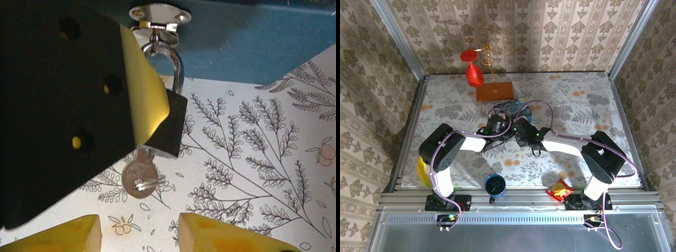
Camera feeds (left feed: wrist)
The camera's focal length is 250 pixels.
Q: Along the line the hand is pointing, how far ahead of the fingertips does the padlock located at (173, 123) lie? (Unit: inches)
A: 1.1 inches
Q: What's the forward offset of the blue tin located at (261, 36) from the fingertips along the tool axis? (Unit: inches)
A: 1.6 inches
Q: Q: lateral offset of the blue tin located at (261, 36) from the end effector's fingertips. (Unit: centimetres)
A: 5.1 centimetres to the right
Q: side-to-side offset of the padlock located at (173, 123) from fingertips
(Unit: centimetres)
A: 1.4 centimetres to the right
